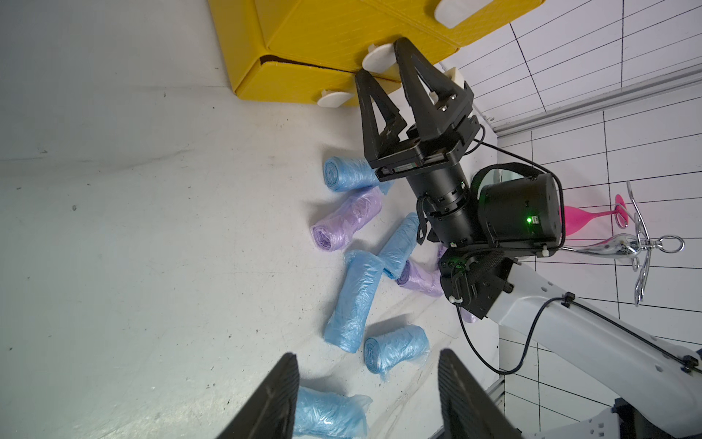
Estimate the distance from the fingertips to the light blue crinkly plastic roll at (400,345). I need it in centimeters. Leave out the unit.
28.0
